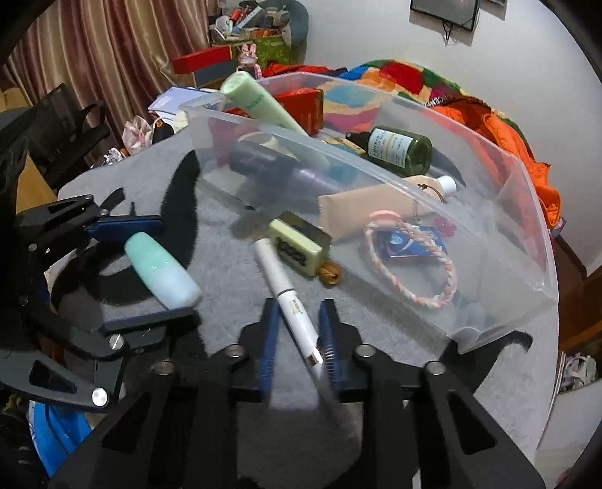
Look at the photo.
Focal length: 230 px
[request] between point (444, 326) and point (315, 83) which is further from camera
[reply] point (315, 83)
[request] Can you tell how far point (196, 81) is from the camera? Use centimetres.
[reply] 83.8 cm
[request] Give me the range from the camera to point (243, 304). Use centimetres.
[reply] 12.6 cm
